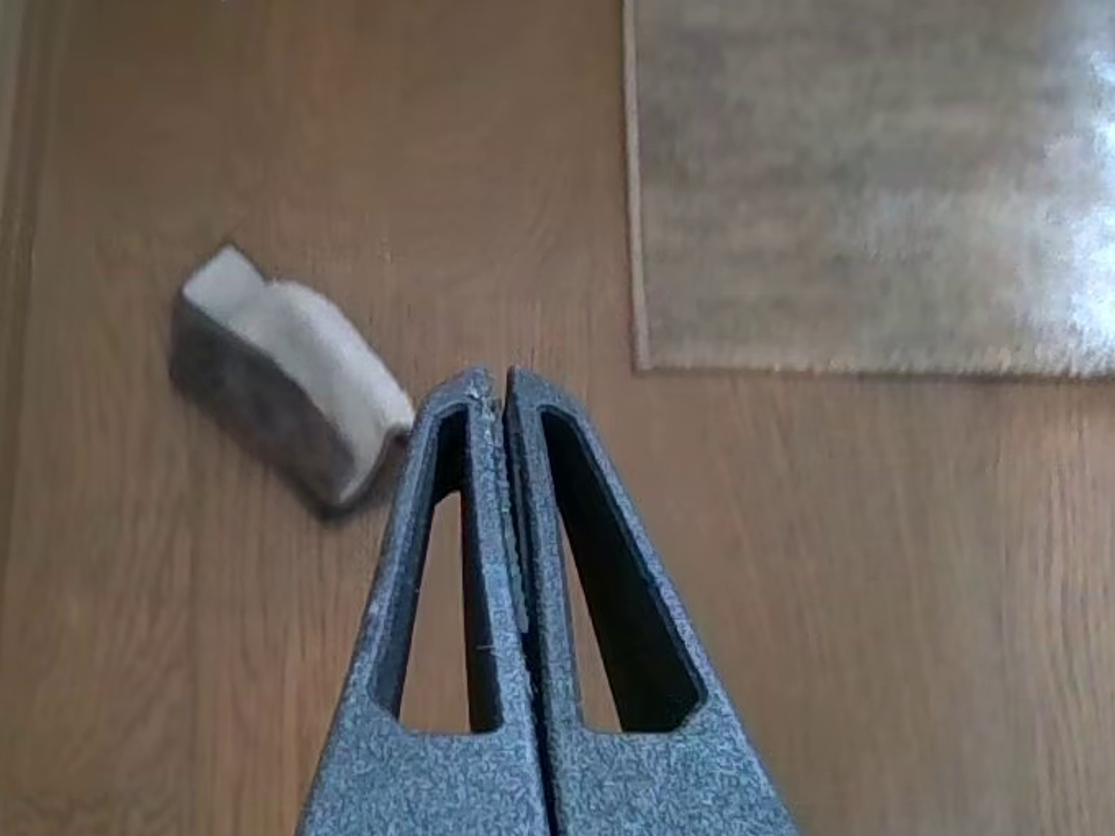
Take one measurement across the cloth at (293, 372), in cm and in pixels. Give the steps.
Physical span ≈ 10.3 cm
Edge pixels: (235, 439), (344, 314)
Span in the image = √((344 − 235)² + (439 − 314)²) = 166 px
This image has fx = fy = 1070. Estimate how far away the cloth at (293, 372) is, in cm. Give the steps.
Depth = focal length × physical span / span in the image = 1070 × 10.3 / 166 = 66.4 cm
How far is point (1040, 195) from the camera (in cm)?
70.7
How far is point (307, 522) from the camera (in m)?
0.675
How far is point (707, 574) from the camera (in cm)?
67.2
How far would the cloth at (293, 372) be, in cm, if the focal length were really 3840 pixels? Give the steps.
Depth = focal length × physical span / span in the image = 3840 × 10.3 / 166 = 238.3 cm
